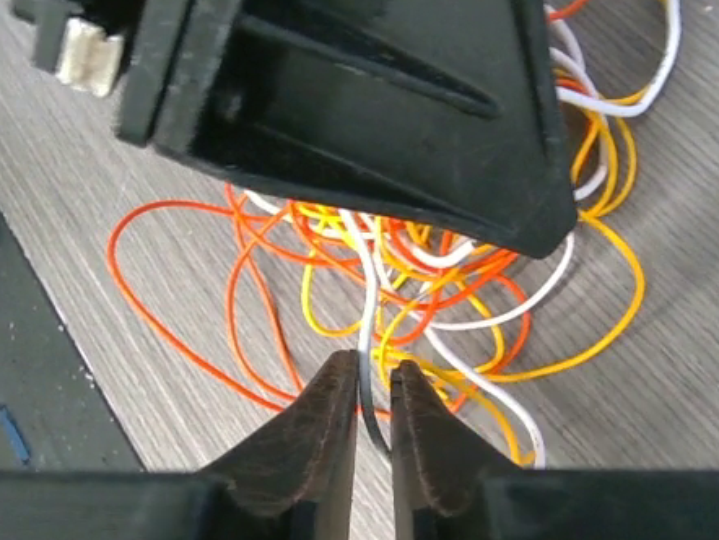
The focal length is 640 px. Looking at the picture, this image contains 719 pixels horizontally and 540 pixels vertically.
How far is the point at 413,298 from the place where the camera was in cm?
19.2

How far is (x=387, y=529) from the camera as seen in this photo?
20.3cm

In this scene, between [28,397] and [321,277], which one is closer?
[321,277]

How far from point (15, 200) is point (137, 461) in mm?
142

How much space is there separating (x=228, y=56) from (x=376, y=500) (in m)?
0.154

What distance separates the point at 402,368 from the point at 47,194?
0.759 ft

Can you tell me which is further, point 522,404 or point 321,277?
point 321,277

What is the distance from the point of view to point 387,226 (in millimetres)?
179

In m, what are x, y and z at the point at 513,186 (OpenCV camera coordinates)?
(0.028, -0.015, 0.117)

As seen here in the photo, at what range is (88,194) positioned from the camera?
0.284 meters

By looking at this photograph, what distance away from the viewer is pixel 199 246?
24.9 centimetres

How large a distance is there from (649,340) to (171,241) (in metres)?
0.180

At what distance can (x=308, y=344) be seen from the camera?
22.2 centimetres

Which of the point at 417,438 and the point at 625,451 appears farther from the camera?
the point at 625,451

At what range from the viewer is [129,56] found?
8.7 centimetres

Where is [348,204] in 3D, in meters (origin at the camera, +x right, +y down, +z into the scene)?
(-0.002, -0.011, 0.110)

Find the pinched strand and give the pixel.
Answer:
(368, 313)

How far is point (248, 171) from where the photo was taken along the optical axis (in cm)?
9.9
